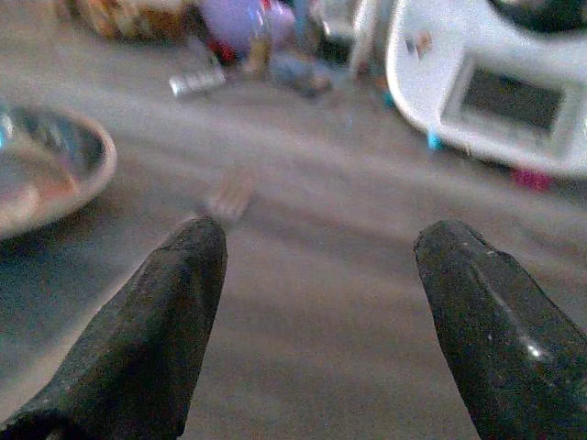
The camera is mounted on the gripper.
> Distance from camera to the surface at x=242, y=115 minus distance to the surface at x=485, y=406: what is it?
Roughly 252 mm.
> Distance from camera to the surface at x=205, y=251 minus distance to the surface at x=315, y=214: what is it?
Roughly -142 mm.
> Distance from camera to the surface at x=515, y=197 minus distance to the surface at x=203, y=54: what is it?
Roughly -119 mm.
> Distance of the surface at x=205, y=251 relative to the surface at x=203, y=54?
Roughly 399 mm.
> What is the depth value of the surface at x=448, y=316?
Roughly 81 mm.
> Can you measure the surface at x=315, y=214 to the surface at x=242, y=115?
Roughly 140 mm.
